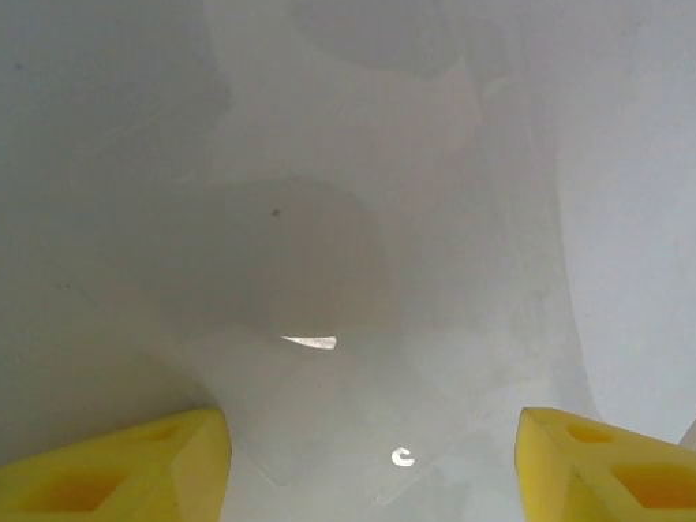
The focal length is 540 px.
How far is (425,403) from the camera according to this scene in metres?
0.116

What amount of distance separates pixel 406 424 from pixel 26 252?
7.9 cm

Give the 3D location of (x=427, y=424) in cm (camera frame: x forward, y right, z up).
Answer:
(11.9, 1.8, -3.6)

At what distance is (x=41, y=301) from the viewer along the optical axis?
7.6 cm

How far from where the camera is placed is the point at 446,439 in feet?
0.404

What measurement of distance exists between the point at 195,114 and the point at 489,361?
0.081 metres

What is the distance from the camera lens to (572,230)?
116 millimetres

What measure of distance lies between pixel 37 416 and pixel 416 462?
0.252 ft

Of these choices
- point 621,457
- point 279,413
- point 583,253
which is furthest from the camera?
point 583,253

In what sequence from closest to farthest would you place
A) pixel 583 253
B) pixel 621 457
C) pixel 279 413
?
1. pixel 621 457
2. pixel 279 413
3. pixel 583 253

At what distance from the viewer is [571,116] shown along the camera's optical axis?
0.344 feet

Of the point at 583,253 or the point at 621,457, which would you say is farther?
the point at 583,253

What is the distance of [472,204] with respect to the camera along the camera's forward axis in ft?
0.336

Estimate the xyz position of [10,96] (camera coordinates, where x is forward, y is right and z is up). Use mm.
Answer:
(66, -42, 20)

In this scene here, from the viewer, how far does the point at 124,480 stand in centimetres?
7.0

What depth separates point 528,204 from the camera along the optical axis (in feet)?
0.356

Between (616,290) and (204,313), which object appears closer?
(204,313)

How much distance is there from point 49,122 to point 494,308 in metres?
0.088

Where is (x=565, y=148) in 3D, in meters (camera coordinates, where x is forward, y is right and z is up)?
(0.107, 0.045, 0.023)

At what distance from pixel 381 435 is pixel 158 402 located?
0.154 feet

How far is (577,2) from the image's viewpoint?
9.6 cm

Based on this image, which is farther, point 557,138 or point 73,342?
point 557,138
